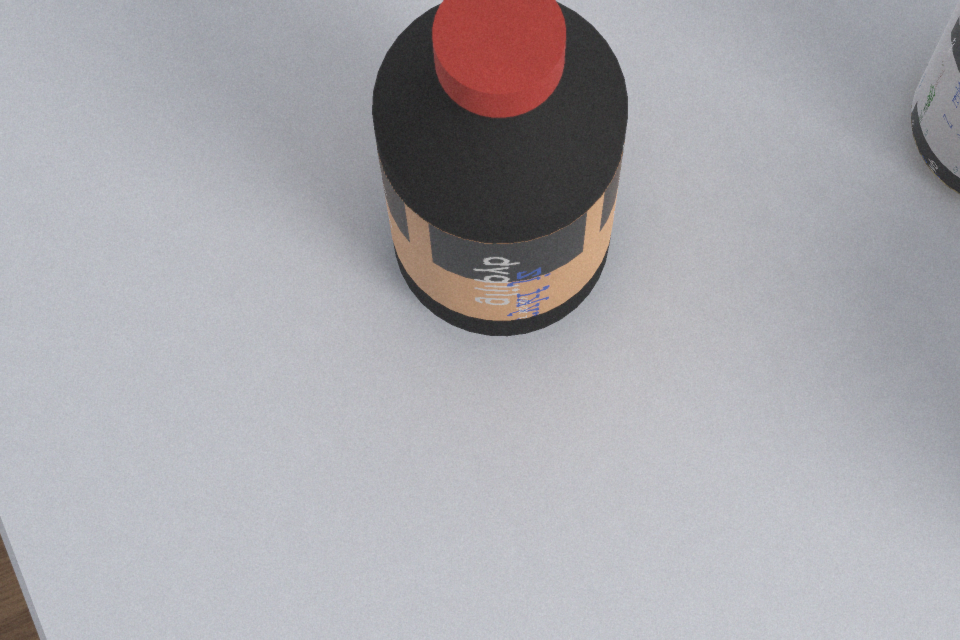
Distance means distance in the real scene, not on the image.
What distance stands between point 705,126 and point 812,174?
0.034 metres

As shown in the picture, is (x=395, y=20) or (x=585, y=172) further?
(x=395, y=20)

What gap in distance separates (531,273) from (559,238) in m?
0.020

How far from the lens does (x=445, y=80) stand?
434mm

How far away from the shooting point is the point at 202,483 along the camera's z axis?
533 mm

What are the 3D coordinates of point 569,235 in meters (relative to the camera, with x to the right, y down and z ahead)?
(0.022, -0.021, 0.480)

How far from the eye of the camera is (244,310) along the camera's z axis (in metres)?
0.549

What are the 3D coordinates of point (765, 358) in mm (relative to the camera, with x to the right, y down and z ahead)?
(81, 11, 542)

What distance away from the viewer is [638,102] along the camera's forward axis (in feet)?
1.858

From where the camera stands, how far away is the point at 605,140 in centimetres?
46.0

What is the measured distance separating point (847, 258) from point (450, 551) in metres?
0.141

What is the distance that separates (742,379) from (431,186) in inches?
5.05

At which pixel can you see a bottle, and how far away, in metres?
[500, 160], 0.448 metres

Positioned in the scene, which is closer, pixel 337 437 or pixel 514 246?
pixel 514 246

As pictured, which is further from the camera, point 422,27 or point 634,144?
point 634,144

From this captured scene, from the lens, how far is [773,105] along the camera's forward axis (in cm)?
56.5

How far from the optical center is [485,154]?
44.7 cm

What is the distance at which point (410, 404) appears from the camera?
0.539 meters
